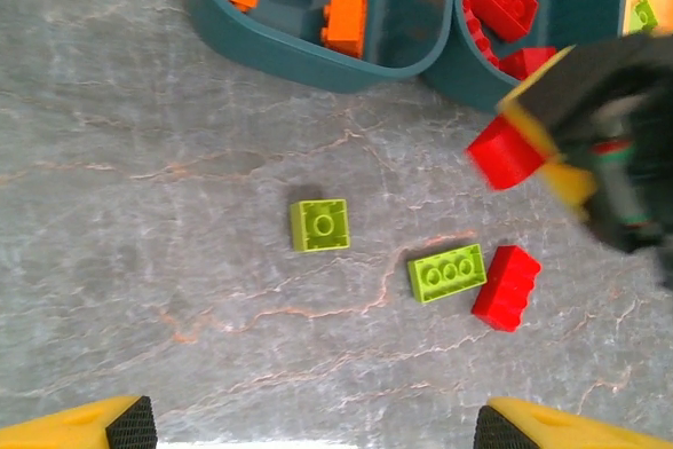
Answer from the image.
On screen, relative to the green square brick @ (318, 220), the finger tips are lower.
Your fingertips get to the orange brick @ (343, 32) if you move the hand 1.7 cm to the right, 7.3 cm up and 24.8 cm forward.
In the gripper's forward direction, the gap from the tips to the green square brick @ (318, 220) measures 20.4 cm.
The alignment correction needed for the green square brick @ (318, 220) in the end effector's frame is 0.2 cm to the right and 3.8 cm down.
